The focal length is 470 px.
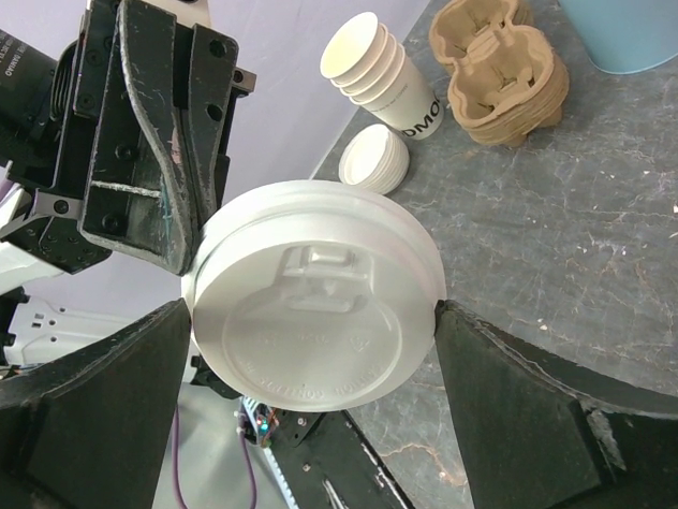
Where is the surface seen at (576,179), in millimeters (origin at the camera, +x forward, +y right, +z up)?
(462, 230, 72)

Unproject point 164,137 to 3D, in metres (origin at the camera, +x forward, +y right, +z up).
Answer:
(0.163, -0.063, 0.042)

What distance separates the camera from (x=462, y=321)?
0.400 feet

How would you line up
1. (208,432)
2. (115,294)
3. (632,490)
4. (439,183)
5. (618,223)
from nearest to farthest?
(632,490) < (618,223) < (439,183) < (208,432) < (115,294)

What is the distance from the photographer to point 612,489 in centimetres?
6.3

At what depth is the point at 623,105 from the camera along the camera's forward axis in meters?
0.46

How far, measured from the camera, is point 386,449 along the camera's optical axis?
1.603 ft

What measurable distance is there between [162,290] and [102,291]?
10.1 cm

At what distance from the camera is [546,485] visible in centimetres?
7.8

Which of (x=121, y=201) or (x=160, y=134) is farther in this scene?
(x=121, y=201)

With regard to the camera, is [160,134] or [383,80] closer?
[160,134]

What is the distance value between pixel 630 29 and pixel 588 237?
0.617 feet

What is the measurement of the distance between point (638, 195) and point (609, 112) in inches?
3.98

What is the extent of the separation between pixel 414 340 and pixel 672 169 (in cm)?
37.8

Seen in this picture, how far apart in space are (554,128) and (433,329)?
434 mm

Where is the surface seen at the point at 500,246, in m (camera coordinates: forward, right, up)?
(0.490, 0.167, 0.008)

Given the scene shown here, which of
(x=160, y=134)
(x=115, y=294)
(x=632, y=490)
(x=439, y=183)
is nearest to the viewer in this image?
(x=632, y=490)

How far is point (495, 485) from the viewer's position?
3.93 inches

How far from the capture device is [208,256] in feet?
0.46

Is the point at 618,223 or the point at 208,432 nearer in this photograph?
the point at 618,223

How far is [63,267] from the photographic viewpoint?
339 mm

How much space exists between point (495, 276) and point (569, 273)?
2.81 inches

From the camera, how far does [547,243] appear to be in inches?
17.97
